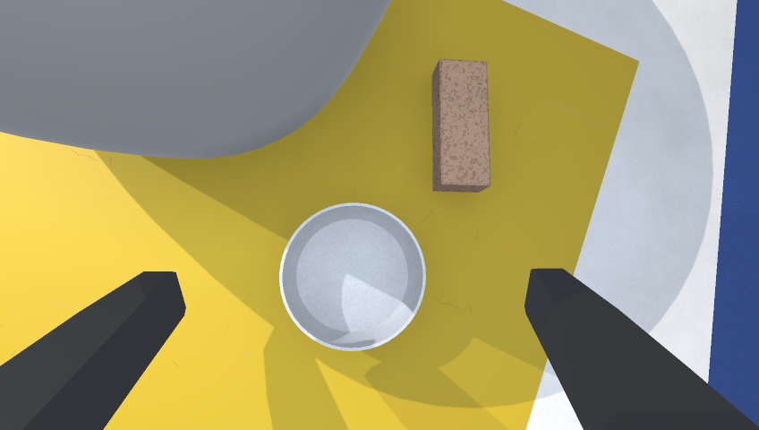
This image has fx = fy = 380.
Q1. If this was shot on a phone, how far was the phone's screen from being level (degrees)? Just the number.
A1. 10

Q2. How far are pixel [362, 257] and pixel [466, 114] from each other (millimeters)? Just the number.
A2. 70

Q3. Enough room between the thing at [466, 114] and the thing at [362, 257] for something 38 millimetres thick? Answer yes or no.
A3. no

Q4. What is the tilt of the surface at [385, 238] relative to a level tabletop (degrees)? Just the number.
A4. 0

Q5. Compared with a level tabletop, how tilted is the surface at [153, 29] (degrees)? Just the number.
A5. 85

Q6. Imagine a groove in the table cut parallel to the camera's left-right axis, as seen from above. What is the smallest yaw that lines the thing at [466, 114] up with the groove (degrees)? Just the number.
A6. 89

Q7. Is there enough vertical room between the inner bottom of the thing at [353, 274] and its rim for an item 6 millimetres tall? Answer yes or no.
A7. yes

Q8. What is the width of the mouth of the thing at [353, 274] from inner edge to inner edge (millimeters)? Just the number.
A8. 51

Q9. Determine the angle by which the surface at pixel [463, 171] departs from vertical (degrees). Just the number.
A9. 90

